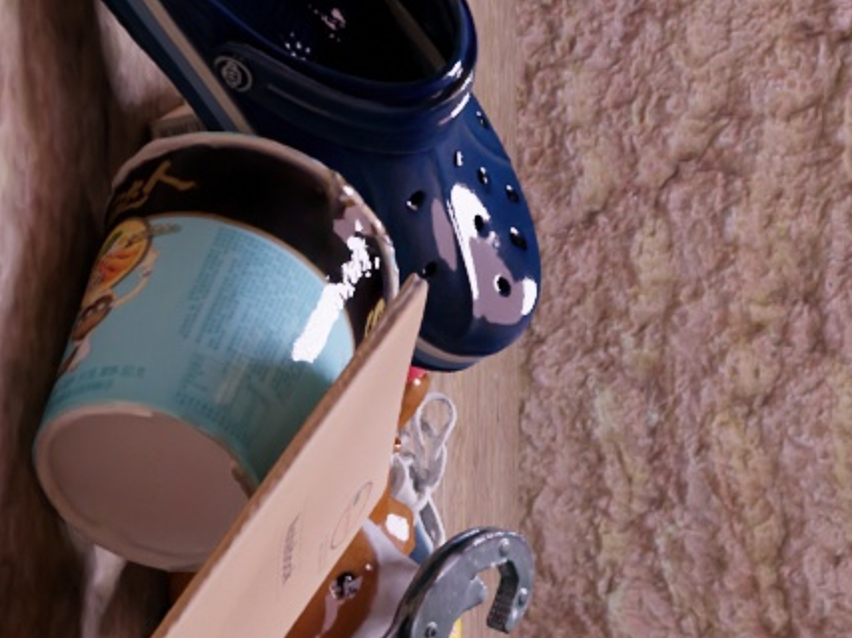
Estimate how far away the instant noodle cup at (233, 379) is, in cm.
61.5
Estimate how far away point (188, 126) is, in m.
0.702
